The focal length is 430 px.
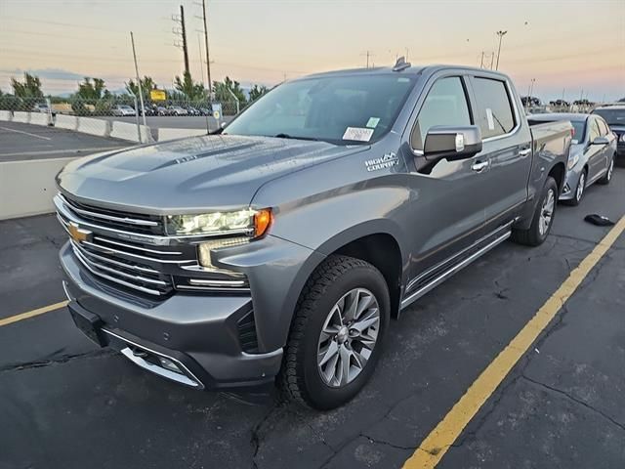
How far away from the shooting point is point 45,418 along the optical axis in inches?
98.0

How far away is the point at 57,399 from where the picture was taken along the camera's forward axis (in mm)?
2652

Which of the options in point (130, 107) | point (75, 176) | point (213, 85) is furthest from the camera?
point (213, 85)

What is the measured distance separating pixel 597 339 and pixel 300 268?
264 cm

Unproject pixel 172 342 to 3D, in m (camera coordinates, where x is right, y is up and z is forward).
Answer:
(-0.62, -0.48, 1.93)

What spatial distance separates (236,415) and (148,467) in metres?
0.54

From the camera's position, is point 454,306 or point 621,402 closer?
point 621,402

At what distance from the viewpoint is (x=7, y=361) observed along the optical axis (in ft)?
9.94

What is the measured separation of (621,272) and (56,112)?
91.5 feet

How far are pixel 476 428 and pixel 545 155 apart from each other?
355 centimetres

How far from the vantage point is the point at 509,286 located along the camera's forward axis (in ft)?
13.9

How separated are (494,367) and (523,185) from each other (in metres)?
2.25

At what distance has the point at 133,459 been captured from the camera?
7.29 ft

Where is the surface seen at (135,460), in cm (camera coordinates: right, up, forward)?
(-90, -115, 222)

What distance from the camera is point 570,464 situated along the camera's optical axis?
217cm

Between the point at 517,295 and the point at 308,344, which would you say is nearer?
the point at 308,344

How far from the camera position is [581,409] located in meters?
2.54

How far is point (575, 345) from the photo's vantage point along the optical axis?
3209 millimetres

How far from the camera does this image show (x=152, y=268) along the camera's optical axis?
1.98m

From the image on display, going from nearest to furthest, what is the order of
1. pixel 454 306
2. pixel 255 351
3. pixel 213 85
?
pixel 255 351
pixel 454 306
pixel 213 85

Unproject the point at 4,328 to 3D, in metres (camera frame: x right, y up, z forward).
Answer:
(-2.45, -0.75, 3.45)

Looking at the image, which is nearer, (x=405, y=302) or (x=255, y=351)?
(x=255, y=351)

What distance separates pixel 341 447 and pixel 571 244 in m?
4.63
